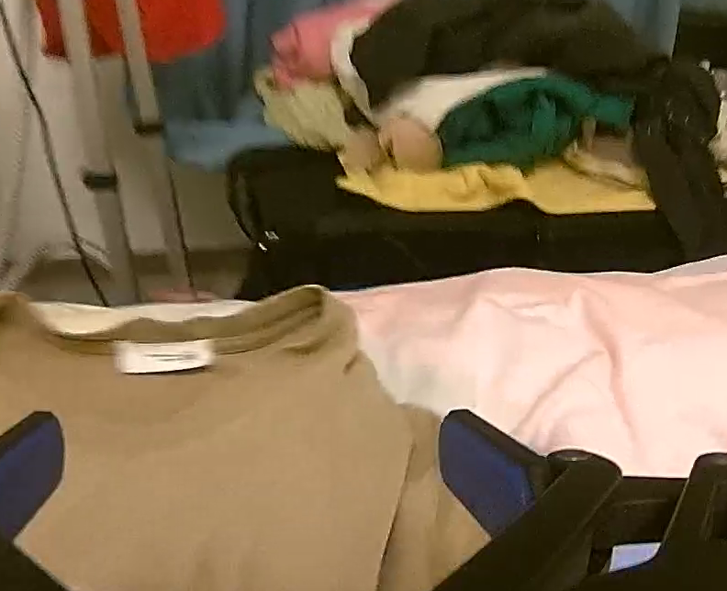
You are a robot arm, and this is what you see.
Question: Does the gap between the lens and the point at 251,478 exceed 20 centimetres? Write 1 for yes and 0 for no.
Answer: 1

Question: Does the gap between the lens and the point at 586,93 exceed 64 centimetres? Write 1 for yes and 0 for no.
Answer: 1

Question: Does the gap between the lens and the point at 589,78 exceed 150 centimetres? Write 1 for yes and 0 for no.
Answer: 0

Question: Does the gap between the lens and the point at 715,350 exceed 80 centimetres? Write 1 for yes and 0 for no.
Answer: 0

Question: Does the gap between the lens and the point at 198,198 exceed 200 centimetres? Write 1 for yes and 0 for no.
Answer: 0

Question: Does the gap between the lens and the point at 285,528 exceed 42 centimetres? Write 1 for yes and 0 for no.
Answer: 0

